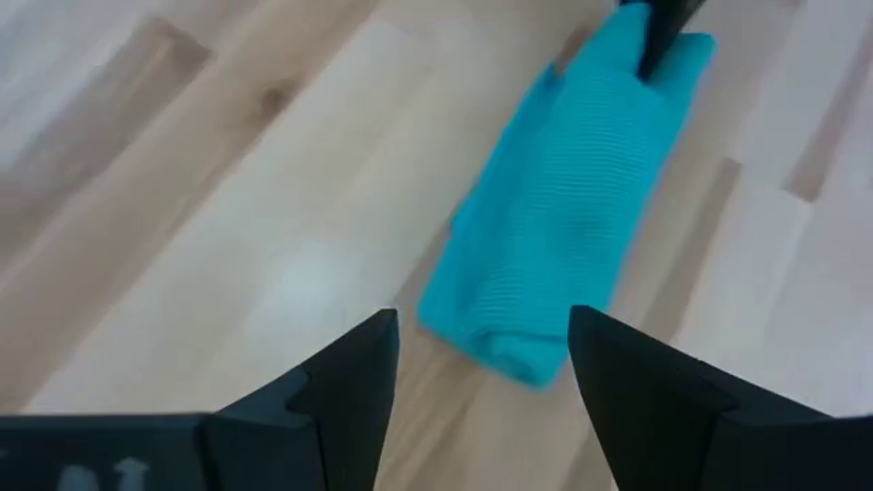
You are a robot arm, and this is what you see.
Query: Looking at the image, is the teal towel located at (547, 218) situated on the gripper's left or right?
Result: Right.
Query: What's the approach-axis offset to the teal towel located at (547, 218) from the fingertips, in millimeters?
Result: Around 68 mm.
